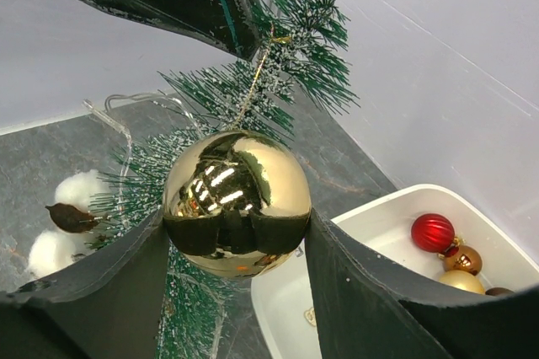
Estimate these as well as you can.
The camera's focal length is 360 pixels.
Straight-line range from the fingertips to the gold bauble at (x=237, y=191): 2.8 cm.
